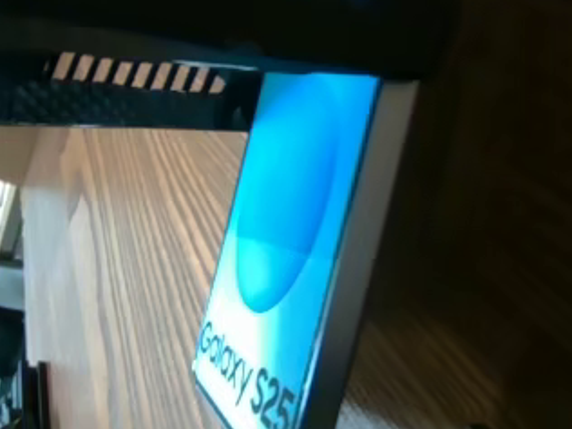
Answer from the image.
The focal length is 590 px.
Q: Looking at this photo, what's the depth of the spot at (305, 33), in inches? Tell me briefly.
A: From the lens, the spot at (305, 33) is about 3.2in away.
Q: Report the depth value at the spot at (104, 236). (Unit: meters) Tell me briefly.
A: In camera coordinates, the spot at (104, 236) has a depth of 0.363m.
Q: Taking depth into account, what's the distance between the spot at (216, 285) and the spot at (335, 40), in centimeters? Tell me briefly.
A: The straight-line distance between the spot at (216, 285) and the spot at (335, 40) is 7.4cm.
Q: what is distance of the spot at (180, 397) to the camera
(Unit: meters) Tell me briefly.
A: The camera sees the spot at (180, 397) at a depth of 0.223m.
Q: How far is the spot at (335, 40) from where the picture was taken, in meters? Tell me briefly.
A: Seen from the camera, the spot at (335, 40) lies at a depth of 0.085m.
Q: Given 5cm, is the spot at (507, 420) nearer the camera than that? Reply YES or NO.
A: NO
